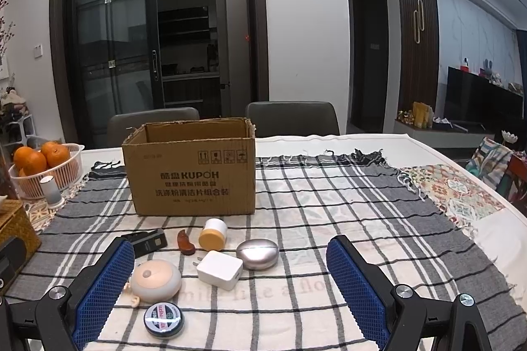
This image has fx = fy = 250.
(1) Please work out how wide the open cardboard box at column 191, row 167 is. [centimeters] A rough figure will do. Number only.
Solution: 23
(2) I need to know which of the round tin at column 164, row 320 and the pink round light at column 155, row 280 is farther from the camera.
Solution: pink round light
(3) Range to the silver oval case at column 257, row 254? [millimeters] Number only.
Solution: 341
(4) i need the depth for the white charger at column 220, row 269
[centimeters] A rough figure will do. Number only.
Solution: 32
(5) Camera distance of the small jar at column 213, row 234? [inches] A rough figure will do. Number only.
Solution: 15
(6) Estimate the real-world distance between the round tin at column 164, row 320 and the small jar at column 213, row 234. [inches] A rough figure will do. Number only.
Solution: 6
